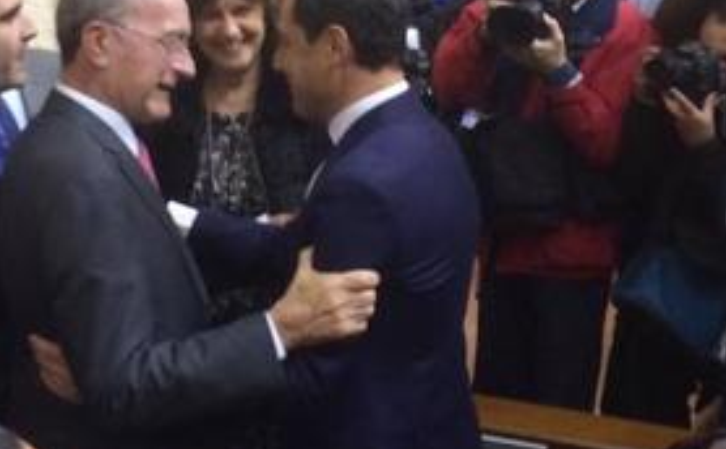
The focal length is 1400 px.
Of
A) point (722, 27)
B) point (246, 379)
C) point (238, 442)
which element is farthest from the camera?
point (722, 27)

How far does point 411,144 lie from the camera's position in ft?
8.07

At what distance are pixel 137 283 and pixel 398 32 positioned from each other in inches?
26.6

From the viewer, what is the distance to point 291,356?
237cm

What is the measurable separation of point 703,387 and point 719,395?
356 mm

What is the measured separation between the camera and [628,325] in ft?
11.6

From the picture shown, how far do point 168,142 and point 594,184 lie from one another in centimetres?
106

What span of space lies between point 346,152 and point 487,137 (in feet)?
3.80

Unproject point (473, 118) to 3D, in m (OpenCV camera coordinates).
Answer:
(0.28, -0.27, 3.60)

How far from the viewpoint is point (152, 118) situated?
99.1 inches

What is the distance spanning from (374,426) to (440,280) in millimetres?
283

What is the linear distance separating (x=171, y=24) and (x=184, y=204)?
0.68 meters

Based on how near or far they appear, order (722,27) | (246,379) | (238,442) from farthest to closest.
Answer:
(722,27) → (238,442) → (246,379)

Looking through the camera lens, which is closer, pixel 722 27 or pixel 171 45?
pixel 171 45

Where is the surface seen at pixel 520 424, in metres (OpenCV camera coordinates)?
(0.35, 0.45, 3.24)

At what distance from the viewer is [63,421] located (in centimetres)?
244

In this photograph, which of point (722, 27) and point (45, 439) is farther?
point (722, 27)

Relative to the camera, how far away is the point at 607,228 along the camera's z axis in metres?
3.56

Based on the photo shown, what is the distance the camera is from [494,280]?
3.70 m

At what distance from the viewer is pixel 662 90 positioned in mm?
3301

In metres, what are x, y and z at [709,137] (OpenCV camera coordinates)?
(0.78, -0.20, 3.25)

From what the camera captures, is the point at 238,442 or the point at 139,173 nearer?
the point at 139,173

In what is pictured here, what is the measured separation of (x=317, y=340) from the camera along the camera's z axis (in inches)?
91.6
